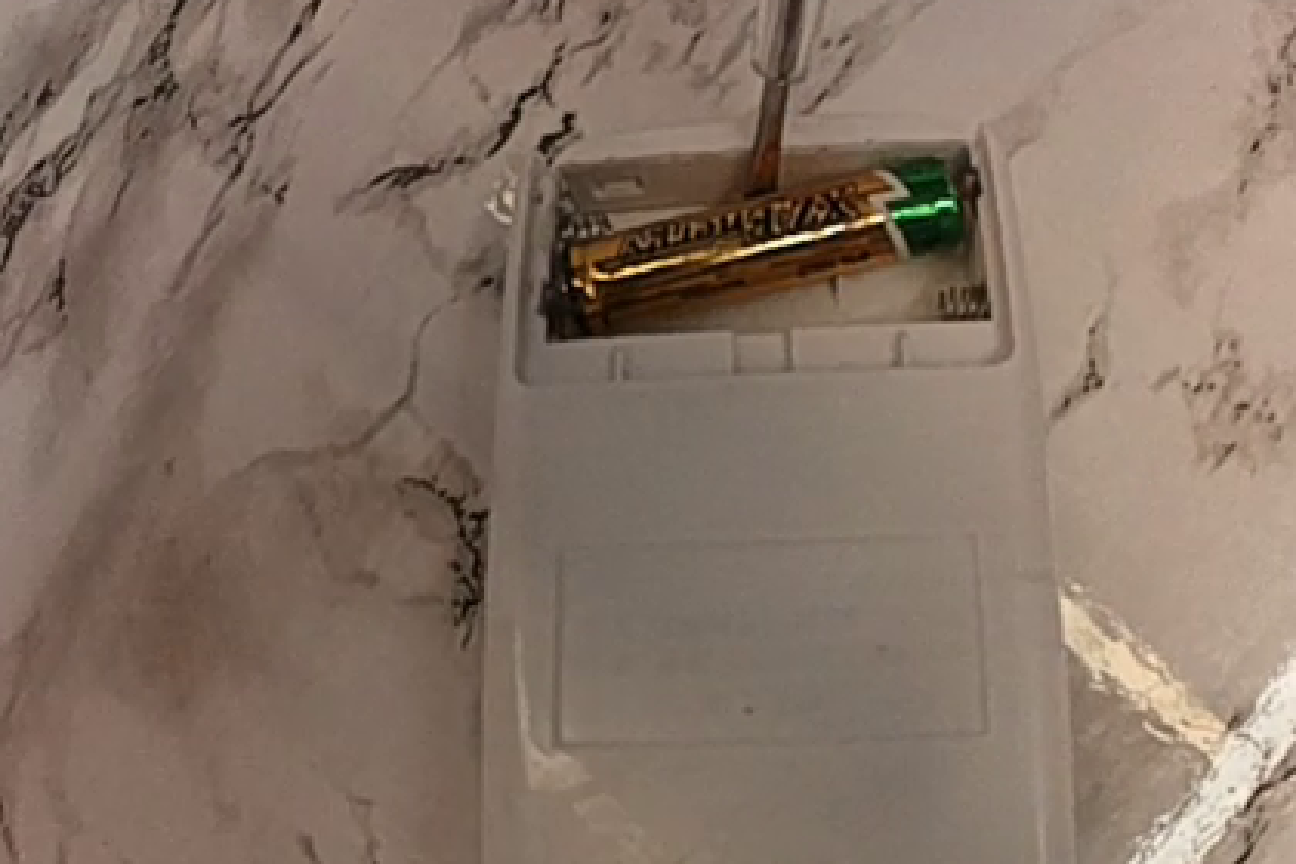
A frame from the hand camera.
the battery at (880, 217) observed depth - 4.2 in
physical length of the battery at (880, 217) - 1.8 in
